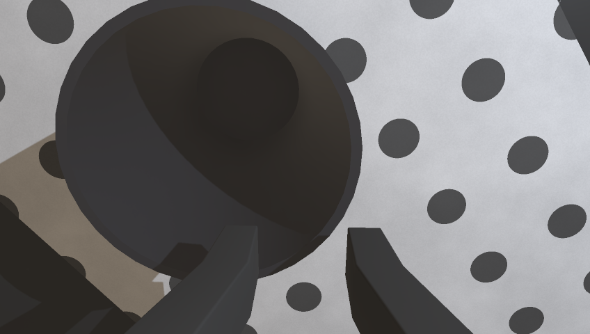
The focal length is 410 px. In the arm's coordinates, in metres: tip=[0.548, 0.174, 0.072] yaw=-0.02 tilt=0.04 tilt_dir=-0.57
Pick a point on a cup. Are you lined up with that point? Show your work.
Cup: pixel (207, 133)
Spot straight below the gripper: (299, 201)
Gap right in the picture ~ -0.045 m
Gap up in the picture ~ 0.006 m
Picture right, in the arm's axes = (cos(yaw), sin(yaw)) = (cos(-0.02), sin(-0.02)) = (1.000, -0.020)
Picture up, in the arm's axes = (-sin(yaw), cos(yaw)) = (0.020, 1.000)
Move = gap right * picture right + gap up * picture up = -0.045 * (1.000, -0.020) + 0.006 * (0.020, 1.000) = (-0.045, 0.007) m
Target = tip + move = (0.548, 0.174) + (-0.045, 0.007) = (0.503, 0.181) m
Distance to move = sqrt((-0.045)**2 + 0.007**2) = 0.046 m
Lined up (within 0.02 m)? 0.046 >= 0.02, so no
